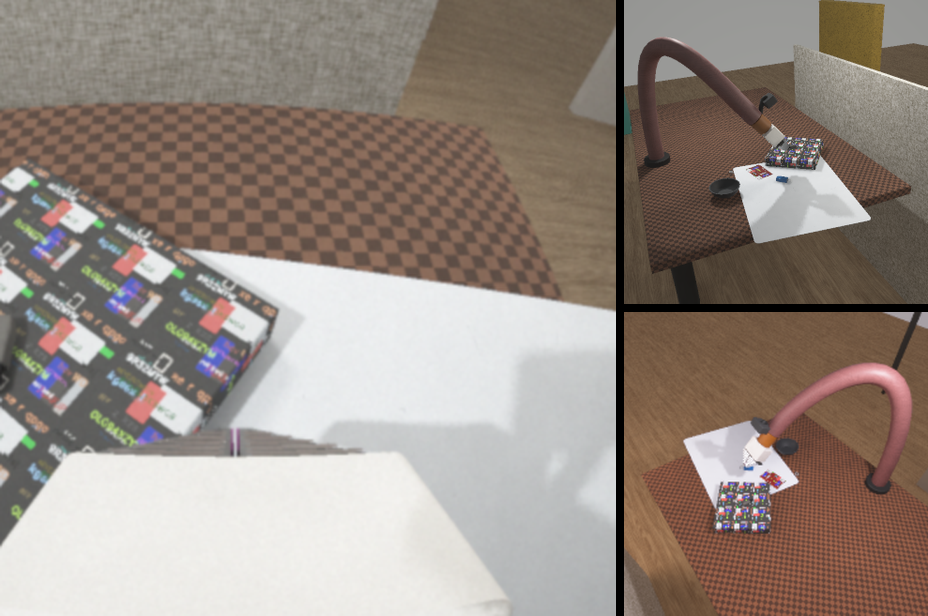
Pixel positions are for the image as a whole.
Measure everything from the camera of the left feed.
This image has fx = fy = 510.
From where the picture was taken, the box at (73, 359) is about 20.4 centimetres away.
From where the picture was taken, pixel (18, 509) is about 16.6 centimetres away.
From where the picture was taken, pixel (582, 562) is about 23.3 centimetres away.
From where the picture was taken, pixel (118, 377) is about 20.5 centimetres away.
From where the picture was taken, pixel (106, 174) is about 30.3 centimetres away.
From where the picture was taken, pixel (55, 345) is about 20.5 centimetres away.
